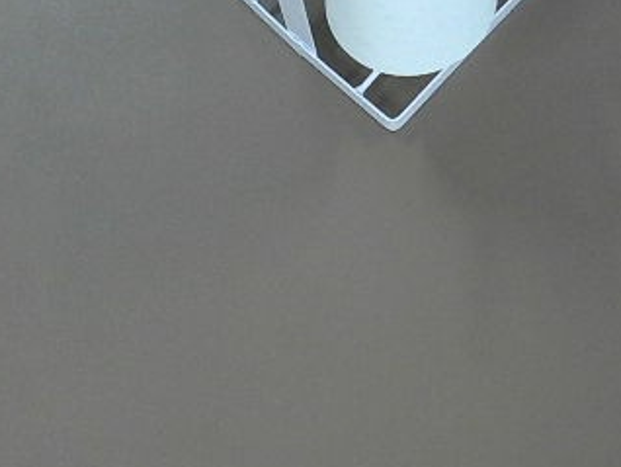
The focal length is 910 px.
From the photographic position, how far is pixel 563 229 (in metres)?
0.451

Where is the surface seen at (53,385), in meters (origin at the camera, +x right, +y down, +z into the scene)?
(-0.129, 0.077, 0.462)

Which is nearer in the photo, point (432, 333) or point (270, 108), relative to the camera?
point (432, 333)

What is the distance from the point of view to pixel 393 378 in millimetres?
445

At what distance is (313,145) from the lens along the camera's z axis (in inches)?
18.71

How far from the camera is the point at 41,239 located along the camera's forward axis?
1.575 feet

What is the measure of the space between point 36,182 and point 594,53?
0.983 feet

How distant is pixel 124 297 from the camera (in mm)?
468

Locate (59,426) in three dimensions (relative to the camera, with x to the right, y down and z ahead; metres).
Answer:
(-0.125, 0.097, 0.457)

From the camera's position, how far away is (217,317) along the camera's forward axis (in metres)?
0.461

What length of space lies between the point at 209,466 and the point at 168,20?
0.237 meters

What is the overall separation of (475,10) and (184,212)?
186 mm

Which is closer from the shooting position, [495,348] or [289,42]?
[495,348]

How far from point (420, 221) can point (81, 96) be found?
0.194 metres

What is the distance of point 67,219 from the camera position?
48.1 centimetres

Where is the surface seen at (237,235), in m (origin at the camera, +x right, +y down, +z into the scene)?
(-0.037, 0.001, 0.469)

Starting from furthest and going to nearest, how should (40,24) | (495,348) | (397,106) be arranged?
(40,24), (397,106), (495,348)

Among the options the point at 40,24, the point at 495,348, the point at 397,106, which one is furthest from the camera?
the point at 40,24

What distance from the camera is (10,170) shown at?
19.29 inches

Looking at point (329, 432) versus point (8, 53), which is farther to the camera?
point (8, 53)

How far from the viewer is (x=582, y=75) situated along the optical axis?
1.534 feet

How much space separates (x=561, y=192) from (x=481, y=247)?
0.162 ft

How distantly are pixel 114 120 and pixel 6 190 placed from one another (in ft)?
0.221
